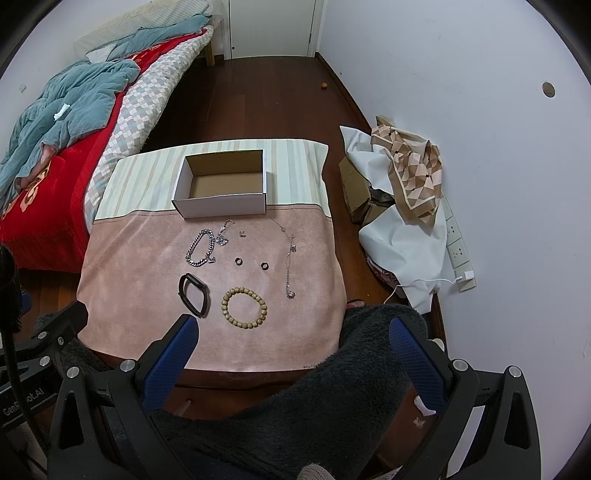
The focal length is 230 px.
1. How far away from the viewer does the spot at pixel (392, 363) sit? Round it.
The camera is 28cm from the spot at pixel (392, 363).
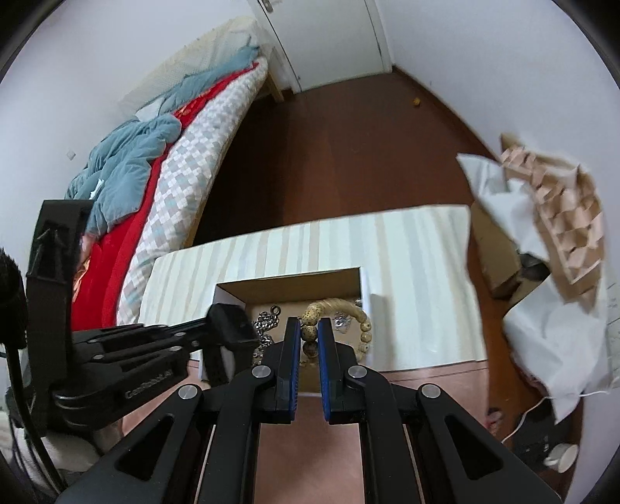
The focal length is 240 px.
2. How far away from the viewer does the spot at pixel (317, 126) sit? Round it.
The camera is 135cm from the spot at pixel (317, 126).
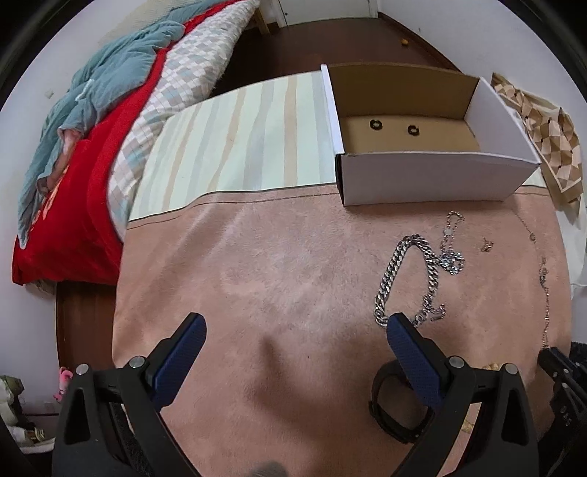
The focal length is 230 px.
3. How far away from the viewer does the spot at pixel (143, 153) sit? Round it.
The camera is 28cm from the spot at pixel (143, 153).
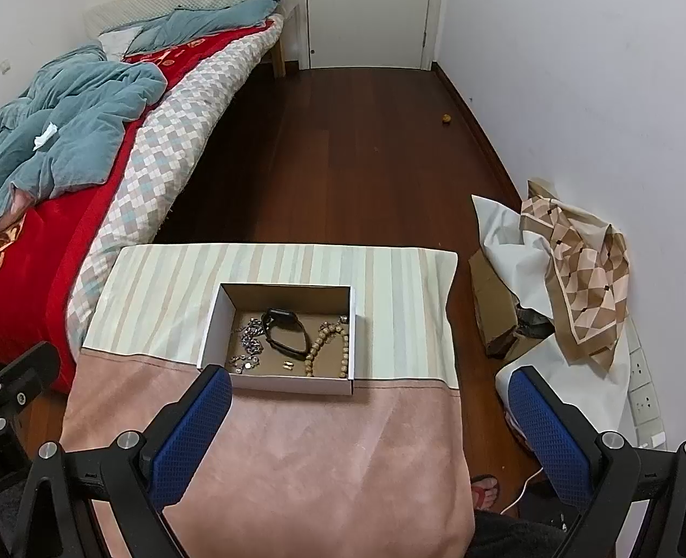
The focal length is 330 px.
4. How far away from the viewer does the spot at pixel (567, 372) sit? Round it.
The camera is 64cm from the spot at pixel (567, 372).
